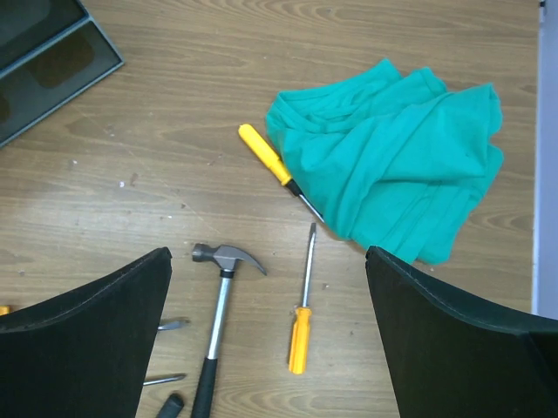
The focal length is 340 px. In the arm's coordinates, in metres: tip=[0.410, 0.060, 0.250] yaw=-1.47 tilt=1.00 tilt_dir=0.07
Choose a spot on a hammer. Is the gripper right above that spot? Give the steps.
Hammer: pixel (221, 305)
Spot straight below the gripper: (267, 256)
Gap right in the picture ≈ -0.049 m
Gap up in the picture ≈ -0.050 m
Picture right, in the arm's axes = (cos(yaw), sin(yaw)) = (cos(-1.47), sin(-1.47)) = (0.101, -0.995)
Picture up, in the arm's axes = (-sin(yaw), cos(yaw)) = (0.995, 0.101)
Move = gap right × picture right + gap up × picture up = -0.049 × (0.101, -0.995) + (-0.050) × (0.995, 0.101) = (-0.055, 0.044) m
Target = tip + move = (0.410, 0.060) + (-0.055, 0.044) = (0.355, 0.104) m
Length of the move = √((-0.055)² + 0.044²) = 0.070 m
Lined up (within 0.02 m)? 0.070 ≥ 0.02, so no
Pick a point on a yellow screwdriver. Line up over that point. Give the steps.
Yellow screwdriver: pixel (266, 157)
Spot straight below the gripper: (267, 256)
Gap right in the picture ≈ 0.000 m
Gap up in the picture ≈ 0.107 m
Picture right, in the arm's axes = (cos(yaw), sin(yaw)) = (cos(-1.47), sin(-1.47)) = (0.101, -0.995)
Picture up, in the arm's axes = (-sin(yaw), cos(yaw)) = (0.995, 0.101)
Move = gap right × picture right + gap up × picture up = 0.000 × (0.101, -0.995) + 0.107 × (0.995, 0.101) = (0.106, 0.011) m
Target = tip + move = (0.410, 0.060) + (0.106, 0.011) = (0.516, 0.071) m
Length of the move = √(0.106² + 0.011²) = 0.107 m
Already lined up (within 0.02 m)? 0.107 ≥ 0.02, so no
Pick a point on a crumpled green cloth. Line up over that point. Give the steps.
Crumpled green cloth: pixel (392, 174)
Spot straight below the gripper: (267, 256)
Gap right in the picture ≈ 0.119 m
Gap up in the picture ≈ 0.074 m
Picture right, in the arm's axes = (cos(yaw), sin(yaw)) = (cos(-1.47), sin(-1.47)) = (0.101, -0.995)
Picture up, in the arm's axes = (-sin(yaw), cos(yaw)) = (0.995, 0.101)
Move = gap right × picture right + gap up × picture up = 0.119 × (0.101, -0.995) + 0.074 × (0.995, 0.101) = (0.086, -0.111) m
Target = tip + move = (0.410, 0.060) + (0.086, -0.111) = (0.496, -0.051) m
Length of the move = √(0.086² + (-0.111)²) = 0.140 m
Already lined up (within 0.02 m)? 0.140 ≥ 0.02, so no
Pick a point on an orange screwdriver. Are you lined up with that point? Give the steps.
Orange screwdriver: pixel (302, 324)
Spot straight below the gripper: (267, 256)
Gap right in the picture ≈ 0.036 m
Gap up in the picture ≈ -0.072 m
Picture right, in the arm's axes = (cos(yaw), sin(yaw)) = (cos(-1.47), sin(-1.47)) = (0.101, -0.995)
Picture up, in the arm's axes = (-sin(yaw), cos(yaw)) = (0.995, 0.101)
Move = gap right × picture right + gap up × picture up = 0.036 × (0.101, -0.995) + (-0.072) × (0.995, 0.101) = (-0.068, -0.043) m
Target = tip + move = (0.410, 0.060) + (-0.068, -0.043) = (0.342, 0.017) m
Length of the move = √((-0.068)² + (-0.043)²) = 0.080 m
Lined up (within 0.02 m)? 0.080 ≥ 0.02, so no
